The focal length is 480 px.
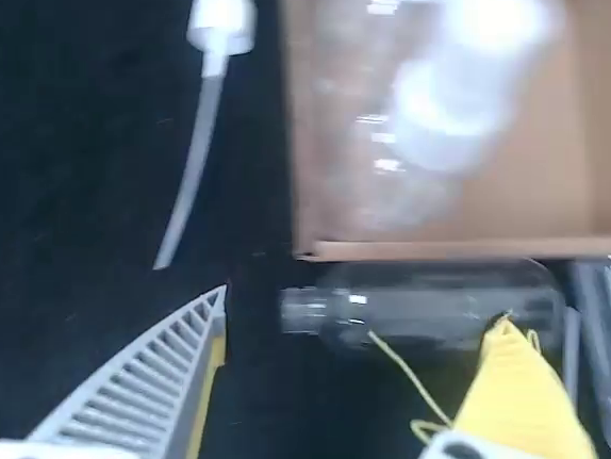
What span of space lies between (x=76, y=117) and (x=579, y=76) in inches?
9.78

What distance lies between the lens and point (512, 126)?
24.9cm

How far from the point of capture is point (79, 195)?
216 mm

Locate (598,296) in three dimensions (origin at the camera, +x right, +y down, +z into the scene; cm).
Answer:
(13.7, 3.1, 23.6)

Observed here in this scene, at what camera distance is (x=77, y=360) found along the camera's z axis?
0.210m

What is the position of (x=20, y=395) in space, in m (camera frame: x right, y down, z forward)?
(-0.123, 0.072, 0.205)

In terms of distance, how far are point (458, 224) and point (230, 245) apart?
11.0 cm

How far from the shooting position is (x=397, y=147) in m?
0.236

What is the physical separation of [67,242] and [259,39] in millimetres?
131

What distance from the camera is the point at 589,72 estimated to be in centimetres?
25.0

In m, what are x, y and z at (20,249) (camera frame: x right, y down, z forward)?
(-0.127, 0.009, 0.210)

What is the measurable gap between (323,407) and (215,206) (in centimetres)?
10.6

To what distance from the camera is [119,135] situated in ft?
0.726

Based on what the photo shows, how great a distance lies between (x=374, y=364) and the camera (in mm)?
230

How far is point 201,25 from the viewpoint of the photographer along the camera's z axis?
0.219 m

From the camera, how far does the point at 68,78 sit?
0.220m

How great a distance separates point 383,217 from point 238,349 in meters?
0.092

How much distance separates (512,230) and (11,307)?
23.5 cm
